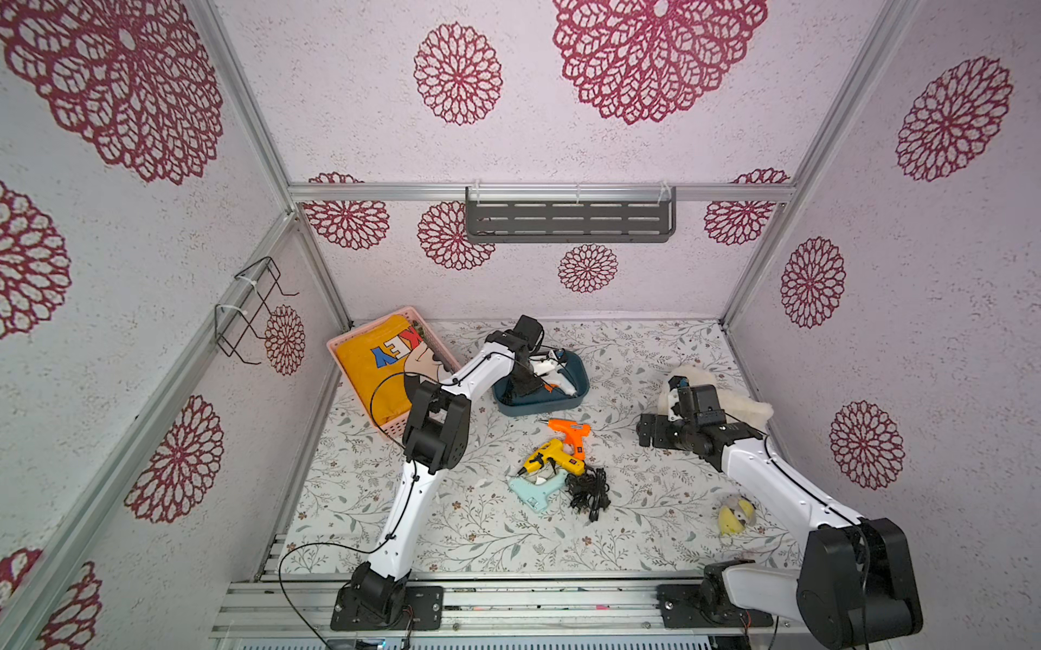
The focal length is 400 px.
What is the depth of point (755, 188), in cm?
96.8
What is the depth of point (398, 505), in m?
0.66
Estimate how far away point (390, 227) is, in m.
1.04
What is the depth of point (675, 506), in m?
0.88
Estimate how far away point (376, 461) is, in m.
0.95
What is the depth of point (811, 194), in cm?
93.4
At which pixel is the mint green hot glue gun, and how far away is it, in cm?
(535, 495), 87.8 cm
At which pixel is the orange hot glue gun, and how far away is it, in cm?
(574, 432), 97.9 cm
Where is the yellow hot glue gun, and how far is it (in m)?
(552, 451), 0.940 m
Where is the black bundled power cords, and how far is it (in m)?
(589, 491), 0.874 m
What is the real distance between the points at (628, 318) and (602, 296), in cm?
11.7
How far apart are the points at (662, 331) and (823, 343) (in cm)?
40.8
